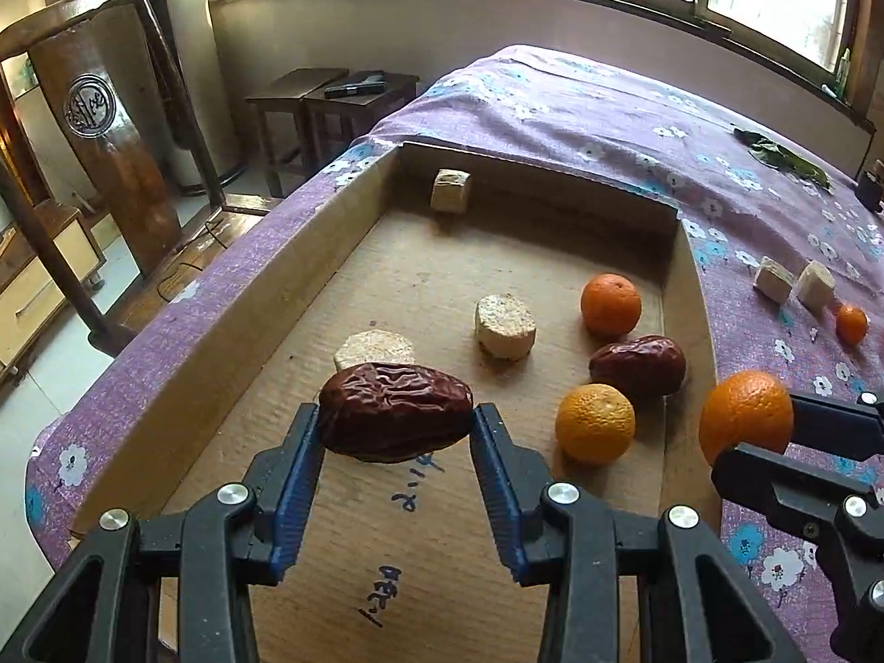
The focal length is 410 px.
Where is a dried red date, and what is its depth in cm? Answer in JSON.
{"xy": [382, 412], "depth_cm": 10.3}
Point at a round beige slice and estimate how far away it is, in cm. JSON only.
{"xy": [505, 327], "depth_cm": 18.3}
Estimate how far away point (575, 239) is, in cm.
25.9
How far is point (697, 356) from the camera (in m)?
0.160
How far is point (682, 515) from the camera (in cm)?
6.3
